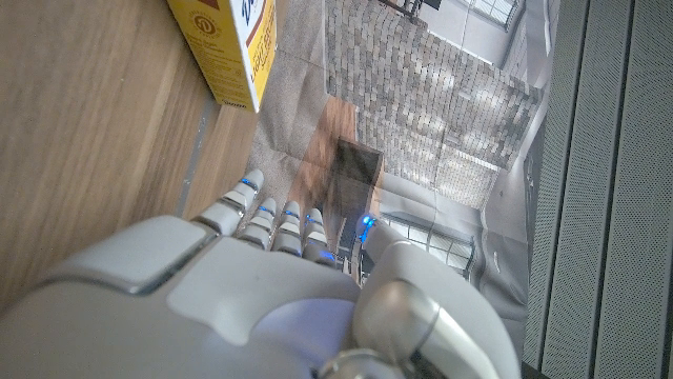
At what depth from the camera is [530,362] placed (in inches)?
49.69

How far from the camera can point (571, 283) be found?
3.837 ft

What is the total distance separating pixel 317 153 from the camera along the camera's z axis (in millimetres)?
566

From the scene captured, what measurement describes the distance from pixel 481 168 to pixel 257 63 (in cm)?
66.9

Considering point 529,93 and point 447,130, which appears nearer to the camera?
point 447,130

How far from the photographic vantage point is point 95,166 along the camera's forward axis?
0.133 m

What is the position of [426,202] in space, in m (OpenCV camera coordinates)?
(0.247, 0.018, 0.611)

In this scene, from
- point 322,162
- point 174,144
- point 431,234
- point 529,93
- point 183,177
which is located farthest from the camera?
point 529,93

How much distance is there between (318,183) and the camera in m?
0.562

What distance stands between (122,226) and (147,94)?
0.088 metres

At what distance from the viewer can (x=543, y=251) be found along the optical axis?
4.329 feet

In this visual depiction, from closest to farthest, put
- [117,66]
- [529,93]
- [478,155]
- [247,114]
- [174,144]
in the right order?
[117,66] → [174,144] → [247,114] → [478,155] → [529,93]

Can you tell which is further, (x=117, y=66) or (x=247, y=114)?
(x=247, y=114)

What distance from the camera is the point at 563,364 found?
1135 millimetres

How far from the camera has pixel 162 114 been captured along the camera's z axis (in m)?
0.181

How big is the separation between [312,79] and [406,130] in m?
0.271

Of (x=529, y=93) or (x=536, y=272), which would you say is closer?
(x=529, y=93)

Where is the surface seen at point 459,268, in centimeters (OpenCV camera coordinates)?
(34.4, 18.4, 63.1)

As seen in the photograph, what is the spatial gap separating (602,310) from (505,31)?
120.5cm

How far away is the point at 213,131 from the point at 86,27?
0.180 m

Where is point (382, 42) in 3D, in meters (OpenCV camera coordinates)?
(0.136, -0.382, 0.633)

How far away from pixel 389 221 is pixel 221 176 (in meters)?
0.409

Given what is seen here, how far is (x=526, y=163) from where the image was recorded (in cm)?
70.3
